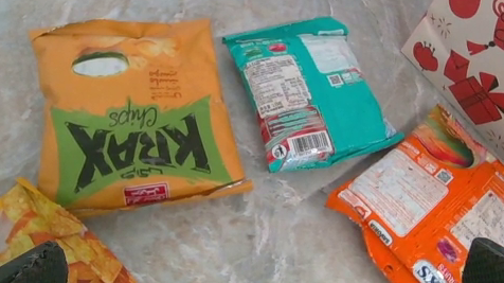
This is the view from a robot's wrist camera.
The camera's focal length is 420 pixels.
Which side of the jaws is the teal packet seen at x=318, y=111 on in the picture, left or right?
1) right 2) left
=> 1
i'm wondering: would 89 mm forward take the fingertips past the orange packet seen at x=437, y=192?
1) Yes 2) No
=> 2
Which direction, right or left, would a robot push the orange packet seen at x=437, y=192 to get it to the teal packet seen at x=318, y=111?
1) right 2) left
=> 2
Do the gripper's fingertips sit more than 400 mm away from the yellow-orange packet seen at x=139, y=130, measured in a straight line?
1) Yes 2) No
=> 2
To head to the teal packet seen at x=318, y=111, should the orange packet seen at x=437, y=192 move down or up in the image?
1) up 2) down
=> 1
